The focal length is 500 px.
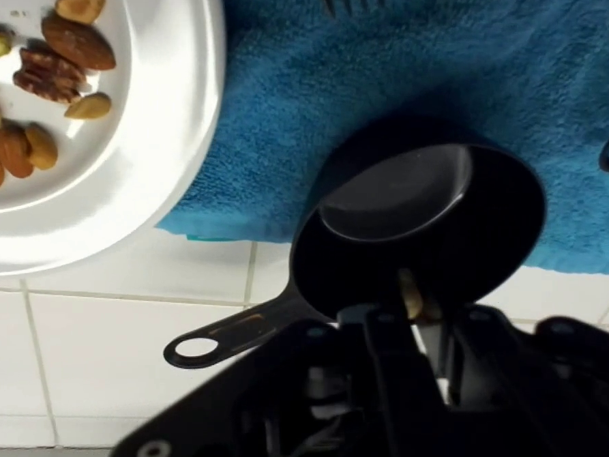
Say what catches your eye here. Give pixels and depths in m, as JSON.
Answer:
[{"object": "towel", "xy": [530, 67], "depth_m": 0.194}, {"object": "measuring cup", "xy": [414, 204], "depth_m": 0.222}, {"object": "white plate", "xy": [169, 142], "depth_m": 0.185}]

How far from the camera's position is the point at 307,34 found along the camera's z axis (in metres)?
0.181

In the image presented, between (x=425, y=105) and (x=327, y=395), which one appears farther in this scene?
(x=425, y=105)

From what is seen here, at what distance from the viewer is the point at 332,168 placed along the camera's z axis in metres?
0.194

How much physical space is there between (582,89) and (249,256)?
6.47 inches

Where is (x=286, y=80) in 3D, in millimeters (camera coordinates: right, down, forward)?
(-7, -56, 191)

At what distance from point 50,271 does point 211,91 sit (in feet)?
0.376

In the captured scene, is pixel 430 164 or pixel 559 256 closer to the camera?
pixel 430 164

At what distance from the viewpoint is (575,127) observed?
0.689 ft

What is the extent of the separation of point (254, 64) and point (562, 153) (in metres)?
0.138

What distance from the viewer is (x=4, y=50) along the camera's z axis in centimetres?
16.9

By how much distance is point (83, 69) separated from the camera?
0.177 meters

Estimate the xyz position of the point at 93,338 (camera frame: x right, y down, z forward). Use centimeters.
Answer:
(-11.7, 6.1, 28.0)

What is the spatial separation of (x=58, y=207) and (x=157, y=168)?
0.049 m

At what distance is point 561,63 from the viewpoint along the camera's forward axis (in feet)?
0.633

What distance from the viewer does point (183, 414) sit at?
0.093 m

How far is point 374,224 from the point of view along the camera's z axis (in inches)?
8.98

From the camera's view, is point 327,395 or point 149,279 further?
point 149,279
